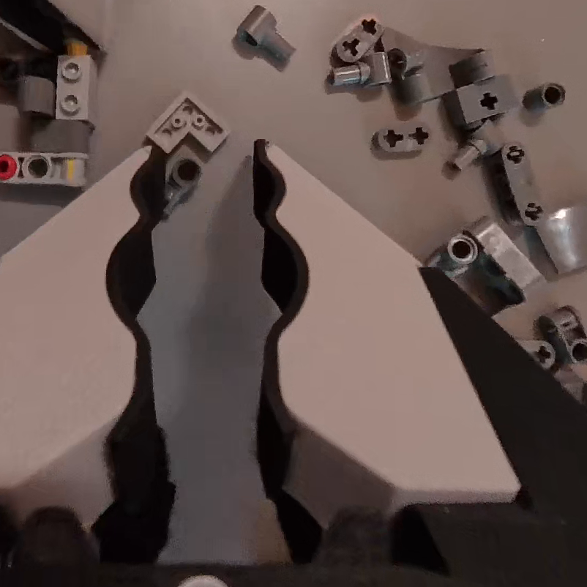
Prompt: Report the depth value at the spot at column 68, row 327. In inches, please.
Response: 3.2 inches, roughly.

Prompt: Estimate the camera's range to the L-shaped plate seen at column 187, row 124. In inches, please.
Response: 5.9 inches, roughly.

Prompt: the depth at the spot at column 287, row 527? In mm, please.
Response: I'd say 169 millimetres.

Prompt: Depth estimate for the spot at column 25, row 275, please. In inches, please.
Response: Approximately 3.4 inches.

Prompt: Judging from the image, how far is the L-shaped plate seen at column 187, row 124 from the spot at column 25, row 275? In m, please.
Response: About 0.077 metres apart.

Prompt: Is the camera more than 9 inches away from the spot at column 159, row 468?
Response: No.

